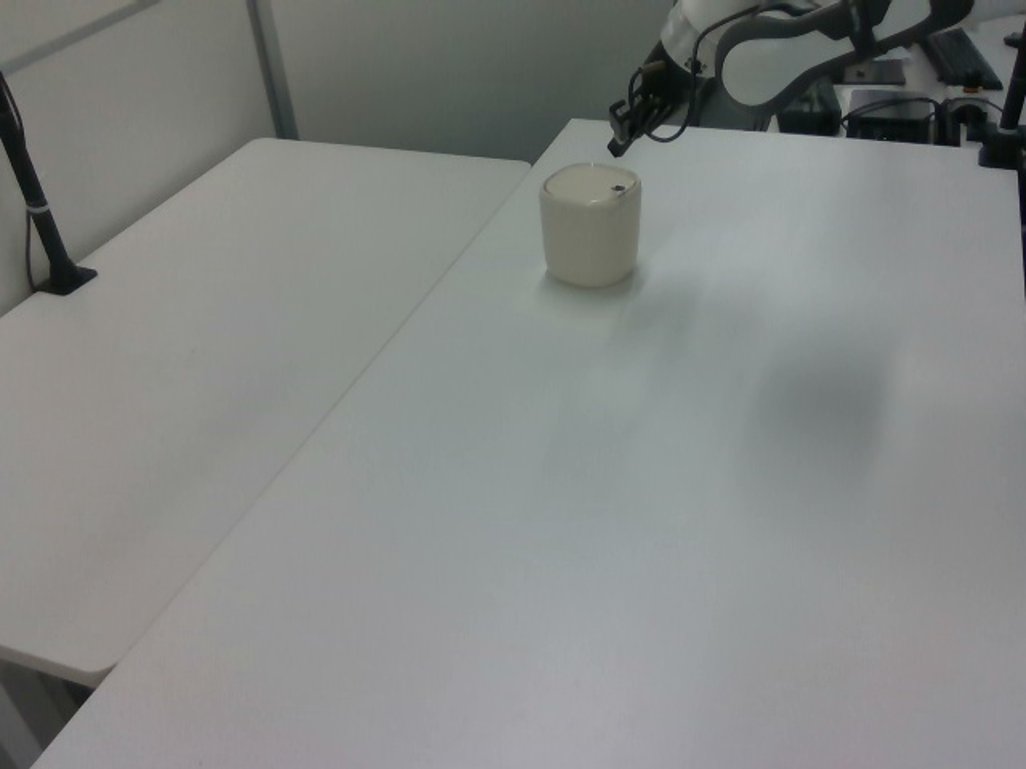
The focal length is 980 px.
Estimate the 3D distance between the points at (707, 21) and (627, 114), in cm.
15.8
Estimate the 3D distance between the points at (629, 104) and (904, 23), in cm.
36.1
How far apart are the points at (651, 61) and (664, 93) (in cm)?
4.1
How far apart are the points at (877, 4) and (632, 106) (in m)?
0.341
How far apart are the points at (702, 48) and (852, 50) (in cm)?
20.4
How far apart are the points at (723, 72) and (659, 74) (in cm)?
15.2
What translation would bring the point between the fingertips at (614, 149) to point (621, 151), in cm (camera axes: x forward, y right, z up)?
-1.5, 0.7, -0.6
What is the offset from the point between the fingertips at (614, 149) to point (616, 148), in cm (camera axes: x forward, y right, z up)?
-2.2, 0.0, -0.3
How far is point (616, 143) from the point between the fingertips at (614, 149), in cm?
2.5
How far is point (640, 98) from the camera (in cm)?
119.8
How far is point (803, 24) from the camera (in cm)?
96.2
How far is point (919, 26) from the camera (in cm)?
91.7
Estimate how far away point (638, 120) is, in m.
1.245
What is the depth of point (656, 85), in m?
1.175
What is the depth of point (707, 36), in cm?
110.2
